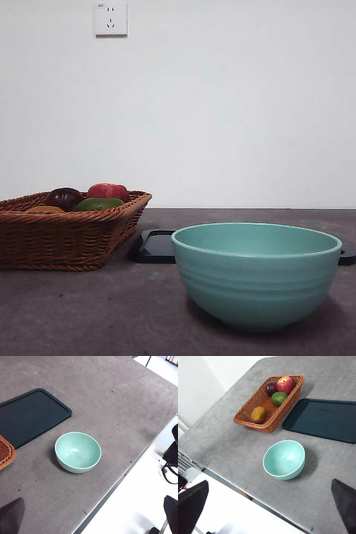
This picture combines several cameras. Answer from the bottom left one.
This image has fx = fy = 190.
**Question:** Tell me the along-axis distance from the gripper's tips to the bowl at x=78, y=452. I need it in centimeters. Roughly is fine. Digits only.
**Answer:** 40

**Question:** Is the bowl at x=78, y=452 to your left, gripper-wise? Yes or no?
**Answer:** yes

